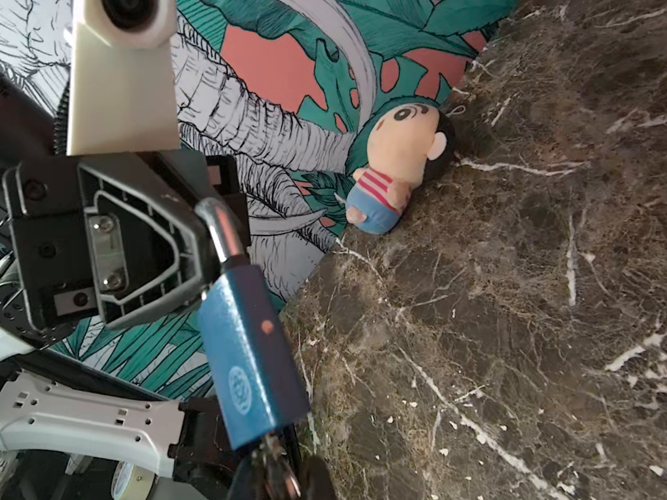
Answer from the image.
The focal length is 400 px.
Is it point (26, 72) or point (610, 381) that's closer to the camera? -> Point (610, 381).
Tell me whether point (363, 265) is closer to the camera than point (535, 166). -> Nope.
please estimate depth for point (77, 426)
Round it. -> 15 inches.
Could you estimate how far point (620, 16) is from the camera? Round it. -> 18 inches.
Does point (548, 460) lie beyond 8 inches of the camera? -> Yep.
